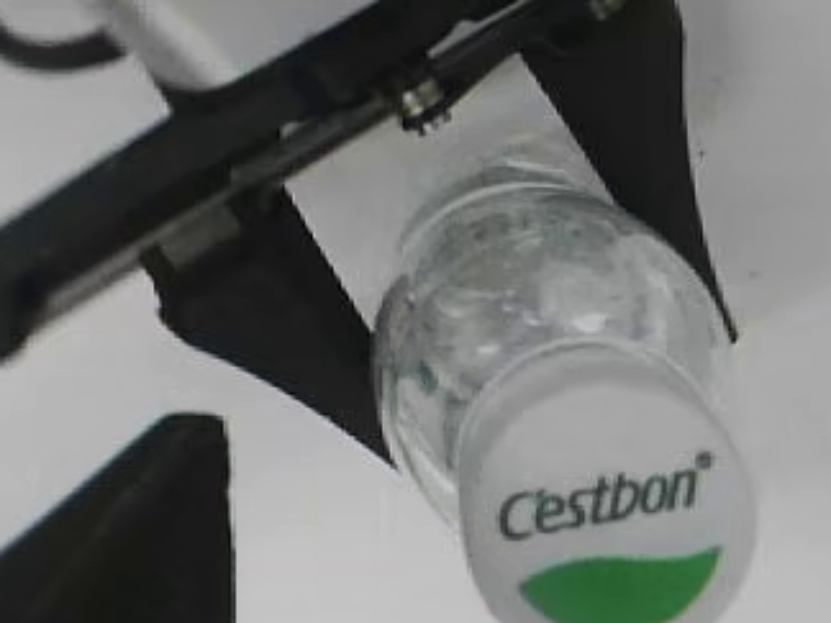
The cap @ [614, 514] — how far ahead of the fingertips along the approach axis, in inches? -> approx. 0.4 in
